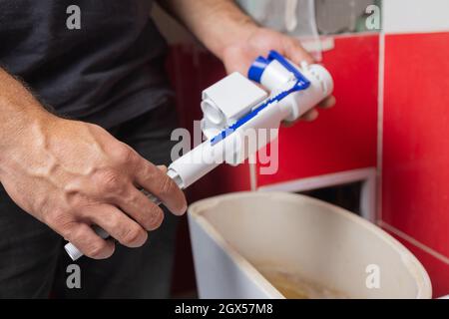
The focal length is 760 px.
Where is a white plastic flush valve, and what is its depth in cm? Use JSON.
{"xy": [244, 117], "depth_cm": 81.4}
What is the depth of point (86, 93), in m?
0.884
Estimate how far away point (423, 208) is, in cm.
98.8
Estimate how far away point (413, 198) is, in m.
1.008
